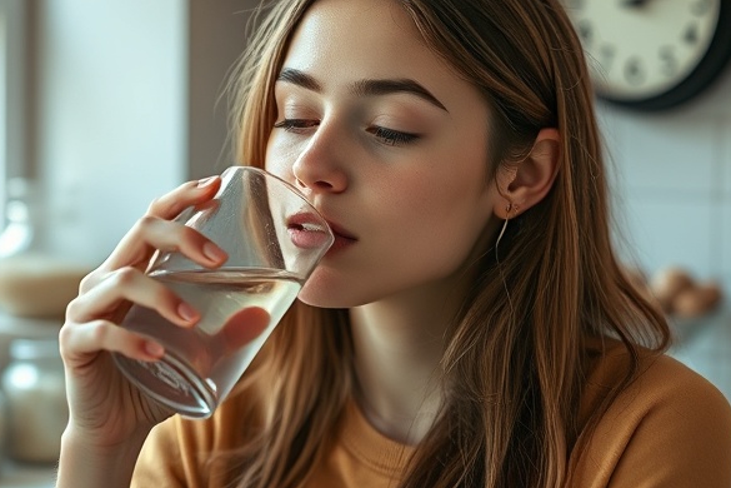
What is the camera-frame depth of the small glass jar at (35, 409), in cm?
211.3
